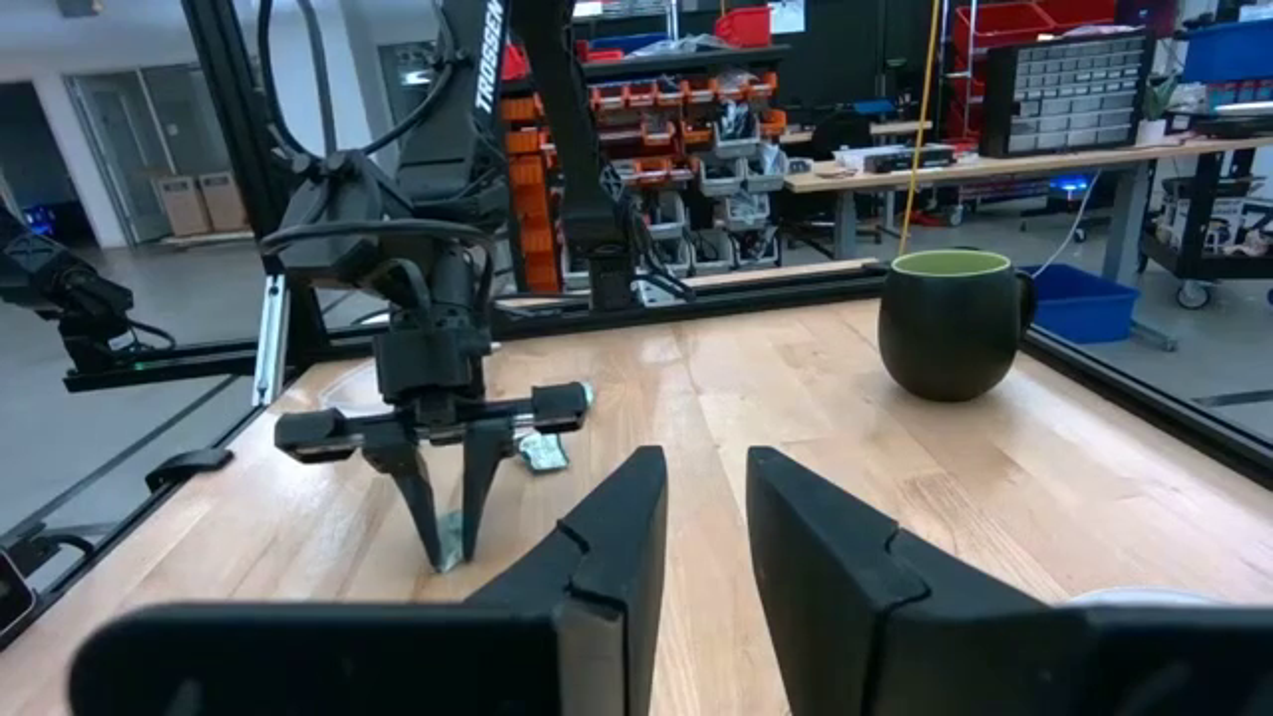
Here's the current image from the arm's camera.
The true width of the dark green cup is eleven centimetres.
The camera is separated from the dark green cup by forty-six centimetres.
